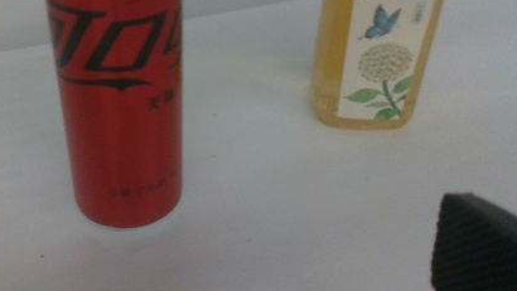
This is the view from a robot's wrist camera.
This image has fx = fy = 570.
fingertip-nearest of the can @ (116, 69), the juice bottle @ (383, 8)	the can
